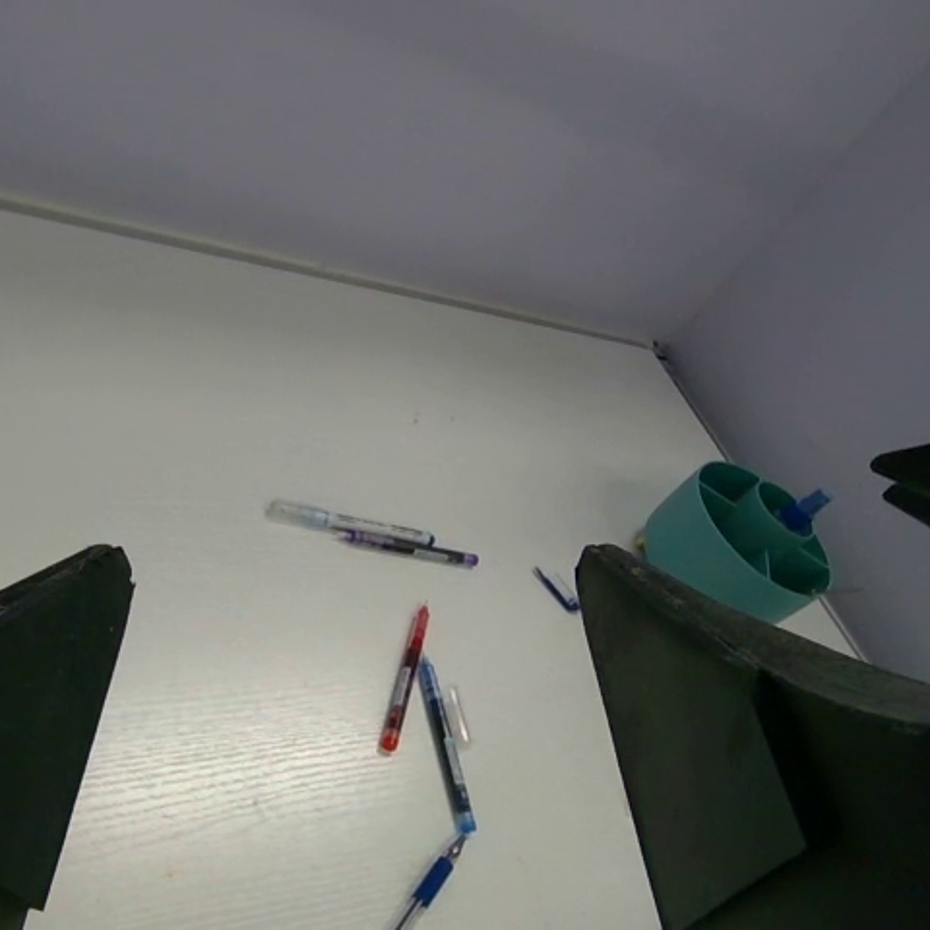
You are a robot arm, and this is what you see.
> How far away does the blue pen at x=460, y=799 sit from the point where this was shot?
46.6 centimeters.
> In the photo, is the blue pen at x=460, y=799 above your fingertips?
No.
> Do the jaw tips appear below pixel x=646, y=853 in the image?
No.
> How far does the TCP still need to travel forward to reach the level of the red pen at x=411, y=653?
15.1 centimeters.
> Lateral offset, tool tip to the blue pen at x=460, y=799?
5.5 centimeters to the right.
